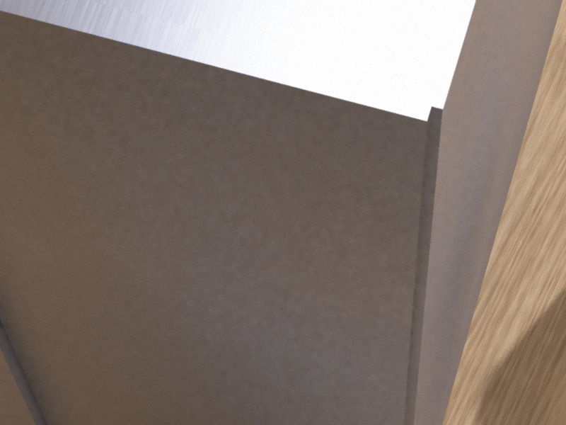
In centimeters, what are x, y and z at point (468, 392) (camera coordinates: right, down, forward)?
(10.8, 10.5, 122.0)

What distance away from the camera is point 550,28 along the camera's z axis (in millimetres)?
1252

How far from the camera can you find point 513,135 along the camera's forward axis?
3.754ft

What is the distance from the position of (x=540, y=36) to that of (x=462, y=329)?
0.166 metres

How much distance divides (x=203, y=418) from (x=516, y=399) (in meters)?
0.285

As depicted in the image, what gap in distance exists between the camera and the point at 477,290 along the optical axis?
120.0cm

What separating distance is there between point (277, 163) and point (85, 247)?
155 millimetres

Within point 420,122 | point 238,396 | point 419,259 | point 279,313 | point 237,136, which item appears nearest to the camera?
point 420,122

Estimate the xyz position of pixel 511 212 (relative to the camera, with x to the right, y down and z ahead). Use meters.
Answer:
(0.138, 0.000, 1.263)

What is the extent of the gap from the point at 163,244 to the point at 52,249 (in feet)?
0.210

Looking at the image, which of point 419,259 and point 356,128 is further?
point 419,259

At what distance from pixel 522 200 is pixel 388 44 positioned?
25.23 inches

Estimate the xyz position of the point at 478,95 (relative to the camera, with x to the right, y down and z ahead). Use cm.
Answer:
(7.2, -4.3, 77.2)

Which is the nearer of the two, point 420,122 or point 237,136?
point 420,122

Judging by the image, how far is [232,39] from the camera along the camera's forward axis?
0.638 metres

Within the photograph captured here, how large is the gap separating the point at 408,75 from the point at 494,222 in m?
0.560

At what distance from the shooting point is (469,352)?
1.229 metres

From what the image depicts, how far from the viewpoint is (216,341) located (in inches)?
34.62

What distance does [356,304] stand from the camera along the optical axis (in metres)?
0.788

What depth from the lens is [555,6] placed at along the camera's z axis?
1230 mm

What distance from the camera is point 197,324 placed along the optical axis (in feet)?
2.840

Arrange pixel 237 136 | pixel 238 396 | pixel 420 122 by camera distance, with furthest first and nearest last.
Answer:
pixel 238 396 > pixel 237 136 > pixel 420 122

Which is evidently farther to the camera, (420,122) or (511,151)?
(511,151)
